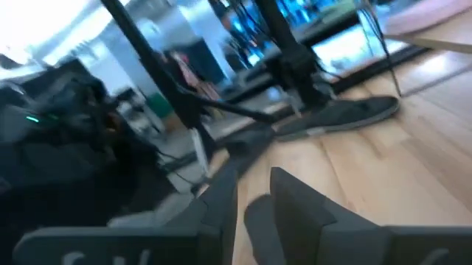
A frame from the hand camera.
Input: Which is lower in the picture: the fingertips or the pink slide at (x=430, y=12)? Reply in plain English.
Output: The fingertips are lower in the picture.
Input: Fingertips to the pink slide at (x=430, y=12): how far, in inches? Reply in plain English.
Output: roughly 15.9 in
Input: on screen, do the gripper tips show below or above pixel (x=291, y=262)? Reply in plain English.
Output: In the picture, the gripper tips are above pixel (x=291, y=262).
